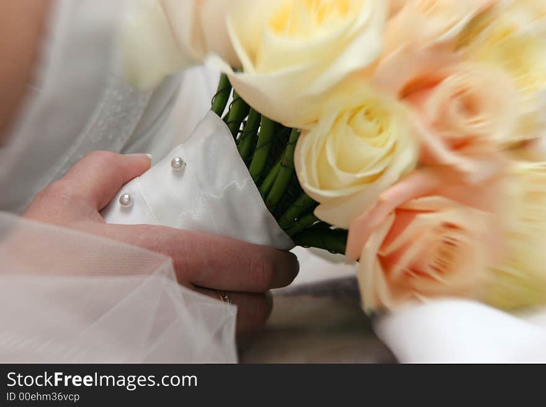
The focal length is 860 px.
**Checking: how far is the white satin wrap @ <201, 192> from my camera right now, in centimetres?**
around 42.2 centimetres

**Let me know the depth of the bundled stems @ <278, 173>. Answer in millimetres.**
around 412 millimetres

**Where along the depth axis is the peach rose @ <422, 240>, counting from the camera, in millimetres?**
around 360 millimetres

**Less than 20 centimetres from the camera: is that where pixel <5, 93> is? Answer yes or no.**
no

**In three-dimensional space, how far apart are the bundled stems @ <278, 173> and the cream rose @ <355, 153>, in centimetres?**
around 6.3 centimetres

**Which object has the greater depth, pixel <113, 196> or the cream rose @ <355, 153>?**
pixel <113, 196>

